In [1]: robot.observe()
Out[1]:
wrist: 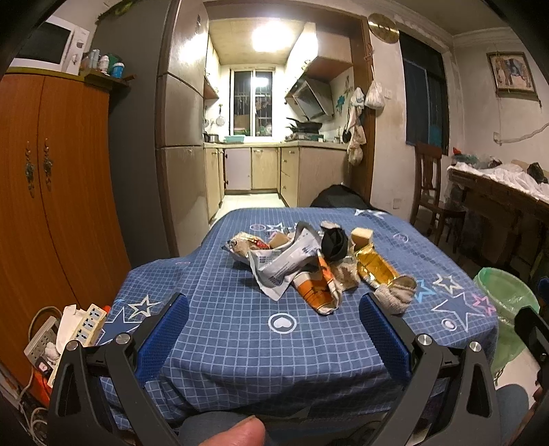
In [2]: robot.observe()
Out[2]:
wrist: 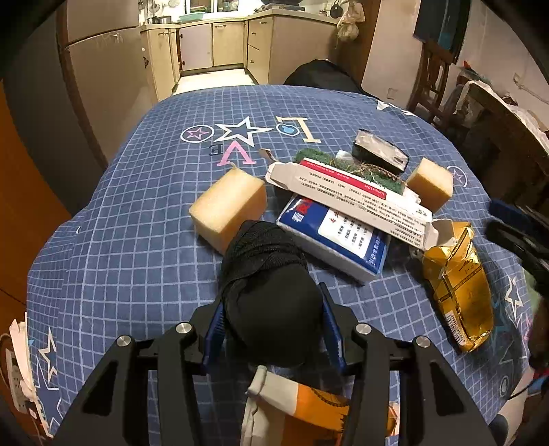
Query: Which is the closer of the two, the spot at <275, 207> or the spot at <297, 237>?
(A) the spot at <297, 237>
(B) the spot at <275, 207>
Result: A
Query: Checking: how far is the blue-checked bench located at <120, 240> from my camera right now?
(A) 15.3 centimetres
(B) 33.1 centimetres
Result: A
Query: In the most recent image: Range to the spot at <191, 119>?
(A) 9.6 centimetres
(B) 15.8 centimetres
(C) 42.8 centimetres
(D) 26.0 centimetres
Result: D
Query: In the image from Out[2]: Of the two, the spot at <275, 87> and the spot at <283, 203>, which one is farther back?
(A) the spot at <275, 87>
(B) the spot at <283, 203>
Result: A
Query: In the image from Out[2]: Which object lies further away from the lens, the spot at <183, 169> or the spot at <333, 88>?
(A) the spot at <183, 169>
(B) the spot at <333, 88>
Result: B
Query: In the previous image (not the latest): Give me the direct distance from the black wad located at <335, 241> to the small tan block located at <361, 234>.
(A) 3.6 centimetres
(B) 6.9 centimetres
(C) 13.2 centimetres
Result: C
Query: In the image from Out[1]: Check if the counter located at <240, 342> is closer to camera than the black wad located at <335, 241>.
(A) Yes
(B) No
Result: A
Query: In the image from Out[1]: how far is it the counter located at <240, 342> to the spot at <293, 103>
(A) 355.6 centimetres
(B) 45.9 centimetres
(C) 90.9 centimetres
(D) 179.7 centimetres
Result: A
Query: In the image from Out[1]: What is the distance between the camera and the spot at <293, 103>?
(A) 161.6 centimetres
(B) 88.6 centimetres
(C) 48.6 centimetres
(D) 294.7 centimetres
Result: D
